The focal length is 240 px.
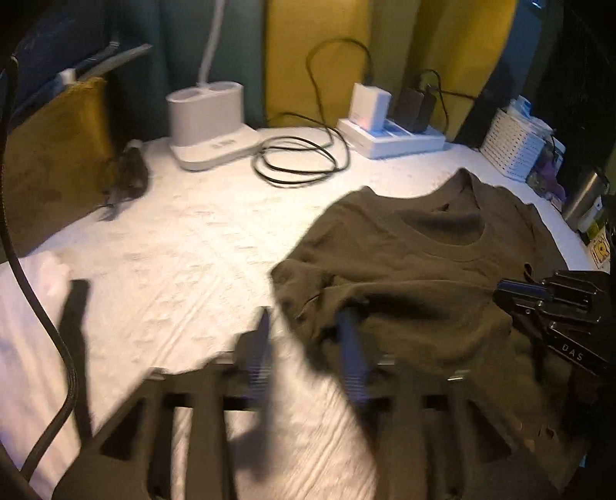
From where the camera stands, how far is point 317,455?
9.2 cm

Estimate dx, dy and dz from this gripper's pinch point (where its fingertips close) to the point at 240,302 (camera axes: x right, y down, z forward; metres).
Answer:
(-0.041, -0.005, 0.012)

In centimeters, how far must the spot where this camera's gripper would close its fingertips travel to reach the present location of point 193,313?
7.1

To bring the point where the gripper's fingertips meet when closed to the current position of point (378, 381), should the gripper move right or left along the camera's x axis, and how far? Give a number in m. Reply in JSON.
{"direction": "right", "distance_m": 0.024}

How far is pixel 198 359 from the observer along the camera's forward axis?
11.7cm

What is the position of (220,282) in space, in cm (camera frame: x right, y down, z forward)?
(-5.7, 1.9, 14.9)

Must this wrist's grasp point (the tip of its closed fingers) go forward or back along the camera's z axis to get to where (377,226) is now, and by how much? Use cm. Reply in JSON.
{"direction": "forward", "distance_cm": 5.4}

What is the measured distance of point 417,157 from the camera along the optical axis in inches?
11.66

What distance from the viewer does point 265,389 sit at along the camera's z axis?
0.113 meters

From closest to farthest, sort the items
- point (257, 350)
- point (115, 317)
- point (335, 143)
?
point (257, 350)
point (115, 317)
point (335, 143)

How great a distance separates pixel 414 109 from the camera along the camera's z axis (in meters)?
0.265

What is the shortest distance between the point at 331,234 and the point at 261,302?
0.230ft

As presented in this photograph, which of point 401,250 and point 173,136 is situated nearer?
point 401,250

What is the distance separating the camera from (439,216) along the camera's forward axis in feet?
0.652

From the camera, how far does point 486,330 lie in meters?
0.129

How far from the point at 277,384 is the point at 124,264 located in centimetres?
14.2

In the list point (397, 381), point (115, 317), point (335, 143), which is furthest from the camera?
point (335, 143)

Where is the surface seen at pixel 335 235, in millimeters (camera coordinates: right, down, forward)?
(22, -14, 174)

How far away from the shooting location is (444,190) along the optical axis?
239 millimetres

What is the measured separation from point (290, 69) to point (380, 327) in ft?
0.982

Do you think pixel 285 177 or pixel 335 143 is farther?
pixel 335 143

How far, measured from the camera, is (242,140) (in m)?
0.247

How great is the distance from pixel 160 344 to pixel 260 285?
0.076m

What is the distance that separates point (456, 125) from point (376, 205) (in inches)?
12.86

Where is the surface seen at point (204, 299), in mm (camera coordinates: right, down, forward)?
(-65, 29, 140)

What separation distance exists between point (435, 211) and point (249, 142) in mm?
213

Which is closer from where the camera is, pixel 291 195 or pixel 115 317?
pixel 115 317
